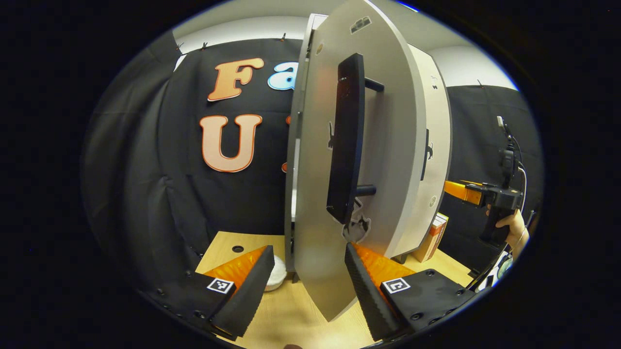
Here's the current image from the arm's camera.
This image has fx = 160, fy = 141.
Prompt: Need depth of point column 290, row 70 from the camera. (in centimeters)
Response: Close to 60.3 cm.

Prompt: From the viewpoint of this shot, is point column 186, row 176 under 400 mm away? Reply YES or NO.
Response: NO

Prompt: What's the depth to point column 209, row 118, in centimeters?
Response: The depth is 57.1 cm.

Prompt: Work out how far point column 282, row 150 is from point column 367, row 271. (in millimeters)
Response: Straight line: 651 mm.

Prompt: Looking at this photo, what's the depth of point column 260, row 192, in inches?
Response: I'd say 27.8 in.

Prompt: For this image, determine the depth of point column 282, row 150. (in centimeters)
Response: Point column 282, row 150 sits about 68.0 cm away.

